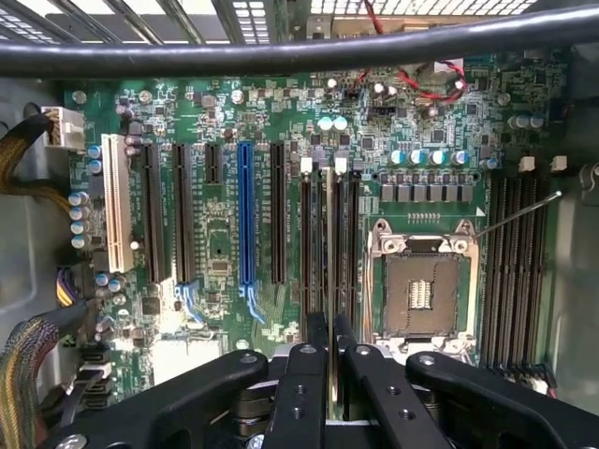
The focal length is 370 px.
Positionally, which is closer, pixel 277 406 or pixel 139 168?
pixel 277 406

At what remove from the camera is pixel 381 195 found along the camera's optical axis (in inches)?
9.34

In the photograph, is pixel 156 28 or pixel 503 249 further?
pixel 503 249

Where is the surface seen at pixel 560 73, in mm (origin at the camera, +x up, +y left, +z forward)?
(100, -169, 235)

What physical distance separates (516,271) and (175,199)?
23.1cm

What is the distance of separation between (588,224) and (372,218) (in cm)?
13.1

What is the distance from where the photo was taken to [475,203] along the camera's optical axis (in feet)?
0.798

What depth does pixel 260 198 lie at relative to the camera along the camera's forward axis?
0.242 meters

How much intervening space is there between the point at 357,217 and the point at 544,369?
6.62 inches

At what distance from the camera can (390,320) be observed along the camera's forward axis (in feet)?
0.820

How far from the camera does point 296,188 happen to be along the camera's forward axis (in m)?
0.241

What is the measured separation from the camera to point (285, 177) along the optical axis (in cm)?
23.9

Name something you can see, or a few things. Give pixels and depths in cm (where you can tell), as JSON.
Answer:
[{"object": "motherboard", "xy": [216, 123], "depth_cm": 23.6}, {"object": "ram", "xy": [329, 235]}]

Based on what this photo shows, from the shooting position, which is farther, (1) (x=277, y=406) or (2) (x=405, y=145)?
(2) (x=405, y=145)

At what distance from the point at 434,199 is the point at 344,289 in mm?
83

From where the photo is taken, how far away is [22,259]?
20.8 centimetres

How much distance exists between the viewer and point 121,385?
0.255 m

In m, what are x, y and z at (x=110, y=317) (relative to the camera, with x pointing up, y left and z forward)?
(-0.061, 0.129, 0.250)
